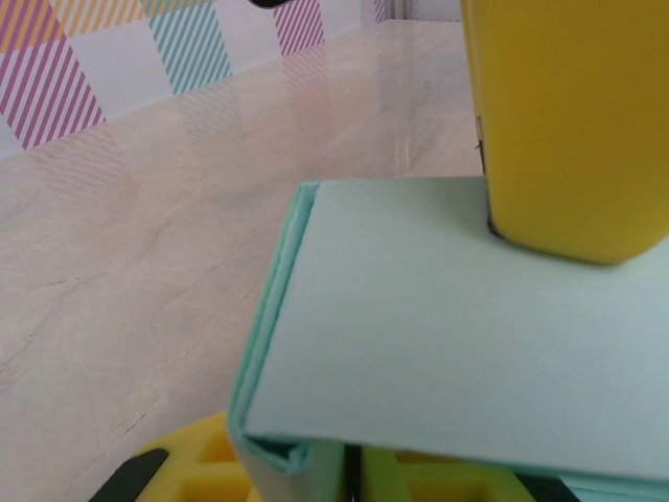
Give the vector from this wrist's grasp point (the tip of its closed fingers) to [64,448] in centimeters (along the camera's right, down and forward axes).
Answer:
(-9.4, 3.4, 5.0)

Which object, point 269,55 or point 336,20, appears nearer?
point 269,55

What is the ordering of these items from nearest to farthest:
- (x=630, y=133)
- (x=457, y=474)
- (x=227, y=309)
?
(x=630, y=133)
(x=457, y=474)
(x=227, y=309)

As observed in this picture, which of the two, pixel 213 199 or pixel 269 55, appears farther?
pixel 269 55

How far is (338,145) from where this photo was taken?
1.014 feet

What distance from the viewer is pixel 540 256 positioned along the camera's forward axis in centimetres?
4.7

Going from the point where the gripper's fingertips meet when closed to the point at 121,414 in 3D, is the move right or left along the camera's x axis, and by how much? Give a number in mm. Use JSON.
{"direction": "left", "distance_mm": 77}

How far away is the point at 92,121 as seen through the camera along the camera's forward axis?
453 mm

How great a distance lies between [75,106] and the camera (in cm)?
43.8

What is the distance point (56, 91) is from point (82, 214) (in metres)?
0.233

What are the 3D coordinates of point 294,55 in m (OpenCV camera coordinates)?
(-0.046, -0.264, 0.548)

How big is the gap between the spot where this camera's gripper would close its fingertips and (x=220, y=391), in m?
0.075

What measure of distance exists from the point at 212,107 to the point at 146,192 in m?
0.171

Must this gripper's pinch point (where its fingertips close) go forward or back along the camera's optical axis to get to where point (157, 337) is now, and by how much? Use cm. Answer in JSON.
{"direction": "forward", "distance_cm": 8.6}

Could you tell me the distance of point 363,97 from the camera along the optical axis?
387 millimetres

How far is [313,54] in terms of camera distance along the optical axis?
0.541 meters

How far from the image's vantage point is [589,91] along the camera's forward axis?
0.115 ft

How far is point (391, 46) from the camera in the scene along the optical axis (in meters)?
0.524

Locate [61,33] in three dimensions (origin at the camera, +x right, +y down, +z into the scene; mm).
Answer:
(-269, -219, 408)

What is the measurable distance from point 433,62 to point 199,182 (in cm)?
30.3

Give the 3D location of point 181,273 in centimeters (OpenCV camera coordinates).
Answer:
(-7.6, 1.1, 21.2)

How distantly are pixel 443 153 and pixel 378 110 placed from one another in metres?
0.101

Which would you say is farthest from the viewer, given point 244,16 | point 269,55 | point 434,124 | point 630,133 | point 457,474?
point 269,55

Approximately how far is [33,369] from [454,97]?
0.351 m

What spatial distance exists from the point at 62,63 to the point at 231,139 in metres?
0.227

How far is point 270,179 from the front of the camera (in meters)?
0.281

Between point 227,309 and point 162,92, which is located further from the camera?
point 162,92
